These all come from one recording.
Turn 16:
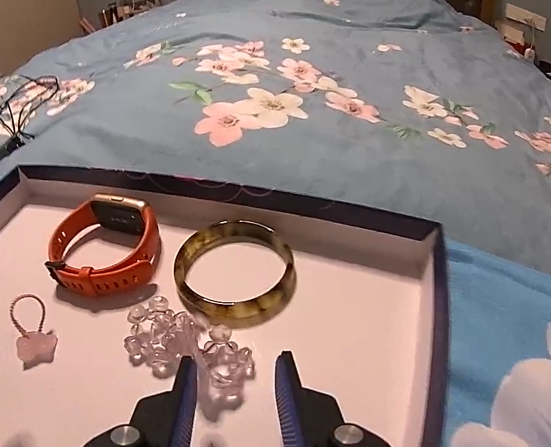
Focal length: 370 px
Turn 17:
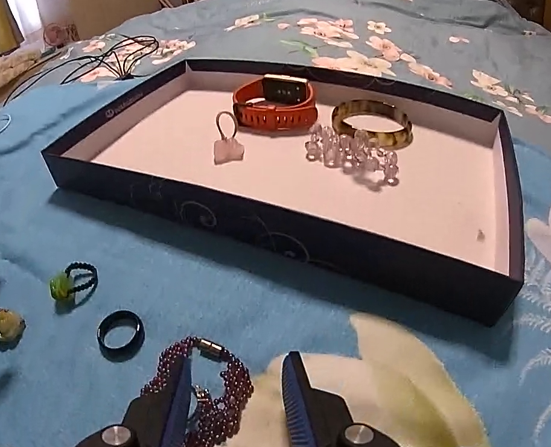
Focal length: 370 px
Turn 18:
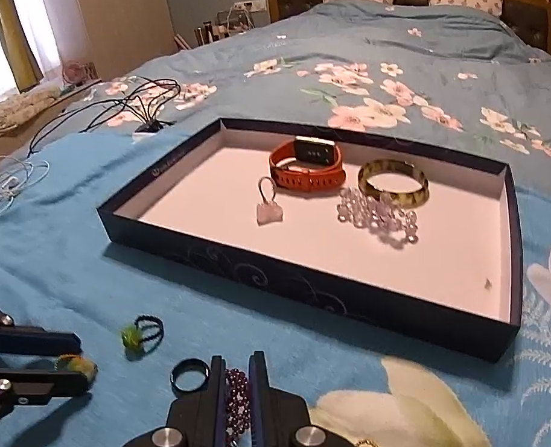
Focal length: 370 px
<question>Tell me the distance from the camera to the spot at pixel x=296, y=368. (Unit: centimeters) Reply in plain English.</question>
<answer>18.1 cm from the camera.</answer>
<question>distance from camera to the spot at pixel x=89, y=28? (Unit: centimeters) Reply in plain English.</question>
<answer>Approximately 206.7 cm.</answer>
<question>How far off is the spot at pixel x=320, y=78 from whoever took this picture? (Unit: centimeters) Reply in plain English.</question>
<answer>Approximately 70.2 cm.</answer>
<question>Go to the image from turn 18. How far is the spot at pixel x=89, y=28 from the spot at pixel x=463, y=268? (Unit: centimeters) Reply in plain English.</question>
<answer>Looks like 268.5 cm.</answer>
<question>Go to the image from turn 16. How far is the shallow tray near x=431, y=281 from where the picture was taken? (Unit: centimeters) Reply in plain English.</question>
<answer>Somewhere near 17.1 cm.</answer>
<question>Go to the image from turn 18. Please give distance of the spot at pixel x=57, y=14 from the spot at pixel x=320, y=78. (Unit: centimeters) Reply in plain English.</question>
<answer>It's about 243.0 cm.</answer>
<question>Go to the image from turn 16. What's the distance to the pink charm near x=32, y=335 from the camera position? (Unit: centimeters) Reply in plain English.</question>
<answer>15.3 cm or so.</answer>
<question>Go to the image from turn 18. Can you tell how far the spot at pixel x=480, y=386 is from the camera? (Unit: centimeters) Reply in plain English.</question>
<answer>15.9 cm, roughly.</answer>
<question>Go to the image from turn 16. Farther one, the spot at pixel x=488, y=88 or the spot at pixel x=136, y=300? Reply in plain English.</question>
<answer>It's the spot at pixel x=488, y=88.</answer>
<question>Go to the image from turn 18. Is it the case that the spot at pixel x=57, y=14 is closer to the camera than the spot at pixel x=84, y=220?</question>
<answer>No.</answer>
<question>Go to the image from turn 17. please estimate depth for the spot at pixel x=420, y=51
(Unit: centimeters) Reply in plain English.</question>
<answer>I'd say 73.7 cm.</answer>
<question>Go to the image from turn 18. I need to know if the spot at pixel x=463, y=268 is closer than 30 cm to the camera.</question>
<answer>Yes.</answer>
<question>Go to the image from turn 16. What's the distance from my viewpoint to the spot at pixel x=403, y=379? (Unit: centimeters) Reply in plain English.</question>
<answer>Close to 14.7 cm.</answer>
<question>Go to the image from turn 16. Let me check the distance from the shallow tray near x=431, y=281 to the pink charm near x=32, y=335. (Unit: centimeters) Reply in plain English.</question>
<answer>Estimated: 20.3 cm.</answer>
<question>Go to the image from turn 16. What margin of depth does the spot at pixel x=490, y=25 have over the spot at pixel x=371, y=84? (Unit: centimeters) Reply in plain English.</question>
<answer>That's about 87.3 cm.</answer>
